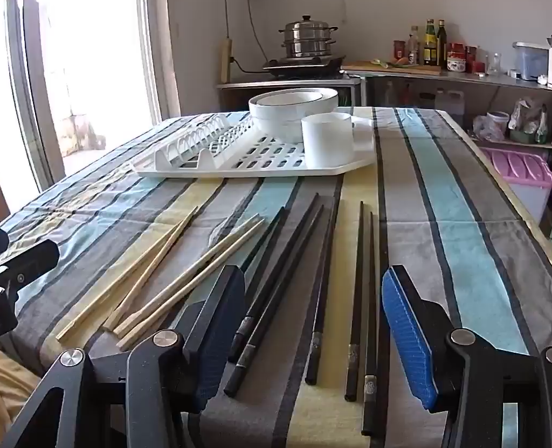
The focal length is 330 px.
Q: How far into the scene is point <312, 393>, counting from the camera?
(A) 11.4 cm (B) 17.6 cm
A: (B) 17.6 cm
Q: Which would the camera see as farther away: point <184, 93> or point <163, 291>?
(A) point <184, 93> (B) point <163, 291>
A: (A) point <184, 93>
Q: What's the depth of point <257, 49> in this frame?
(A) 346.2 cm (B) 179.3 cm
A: (B) 179.3 cm
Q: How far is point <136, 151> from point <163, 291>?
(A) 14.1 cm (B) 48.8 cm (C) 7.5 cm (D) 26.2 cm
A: (B) 48.8 cm
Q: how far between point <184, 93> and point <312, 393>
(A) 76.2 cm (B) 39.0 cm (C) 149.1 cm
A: (C) 149.1 cm
